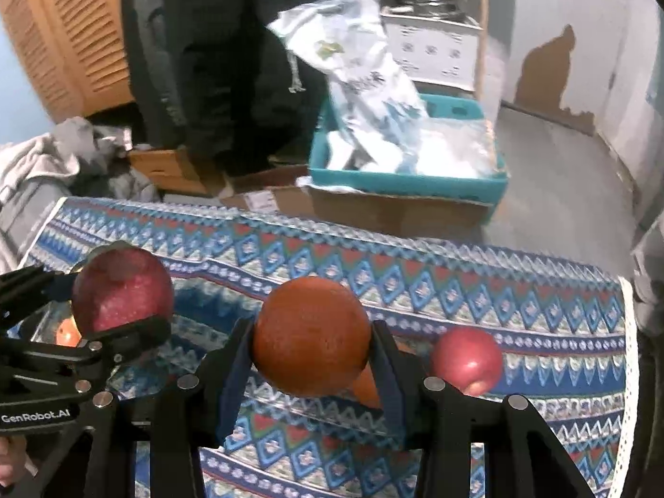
The side of the image the red apple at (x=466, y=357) must move toward to reach the larger orange at (x=312, y=327) is the left.
toward the larger orange at (x=312, y=327), the camera-relative depth direction for the red apple: closer
Left/right direction to push the patterned cloth at (x=310, y=480) to the red apple: right.
Vertical direction in the photo, the patterned cloth at (x=310, y=480) to the red apple: up.
toward the patterned cloth at (x=310, y=480), the camera-relative depth direction for the larger orange at (x=312, y=327): farther
Vertical direction in the photo, the larger orange at (x=312, y=327) to the patterned cloth at (x=310, y=480): down.
